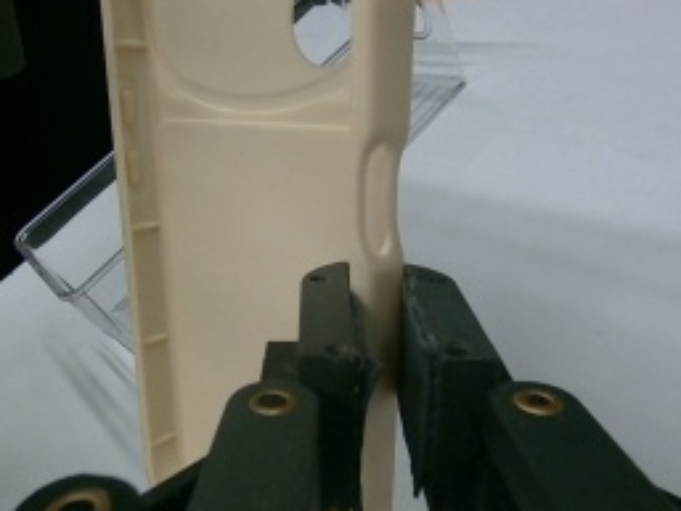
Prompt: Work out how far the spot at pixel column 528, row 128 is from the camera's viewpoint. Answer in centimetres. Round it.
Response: About 30 cm from the camera.

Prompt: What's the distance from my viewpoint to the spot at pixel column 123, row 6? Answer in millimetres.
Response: It's roughly 111 mm from the lens.

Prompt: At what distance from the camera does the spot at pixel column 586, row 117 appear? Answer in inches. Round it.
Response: 11 in, roughly.

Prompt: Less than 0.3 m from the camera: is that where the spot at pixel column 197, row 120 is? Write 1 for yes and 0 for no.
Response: 1

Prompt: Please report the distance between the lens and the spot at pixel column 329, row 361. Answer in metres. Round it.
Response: It's 0.07 m away.

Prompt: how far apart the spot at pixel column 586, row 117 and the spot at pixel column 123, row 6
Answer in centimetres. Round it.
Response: approx 24 cm

